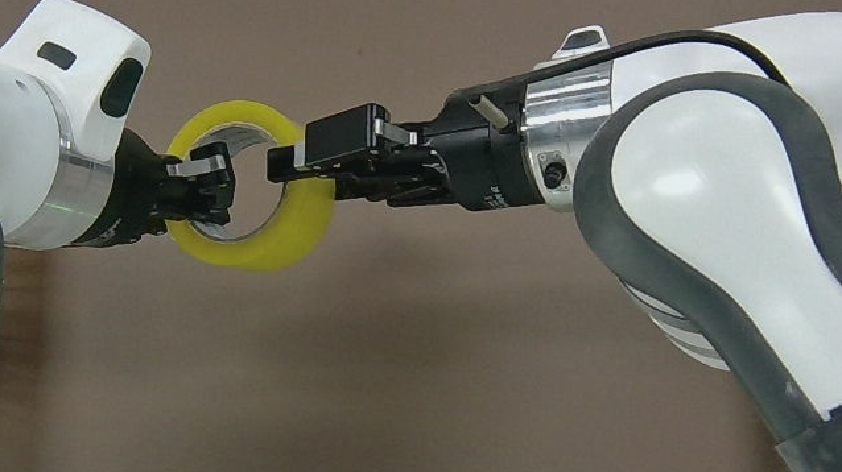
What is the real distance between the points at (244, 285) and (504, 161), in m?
0.400
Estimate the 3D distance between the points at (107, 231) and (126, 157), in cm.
4.3
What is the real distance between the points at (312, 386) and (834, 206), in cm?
57.4
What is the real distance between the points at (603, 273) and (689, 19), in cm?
26.5
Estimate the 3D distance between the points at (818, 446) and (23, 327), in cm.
70.9
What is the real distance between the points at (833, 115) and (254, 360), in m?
0.550
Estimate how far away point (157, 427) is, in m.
0.841
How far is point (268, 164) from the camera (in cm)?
59.5
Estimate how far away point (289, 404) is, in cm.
84.4
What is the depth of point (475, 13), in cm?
87.7
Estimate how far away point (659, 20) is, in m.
0.876
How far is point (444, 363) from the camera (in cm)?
84.7
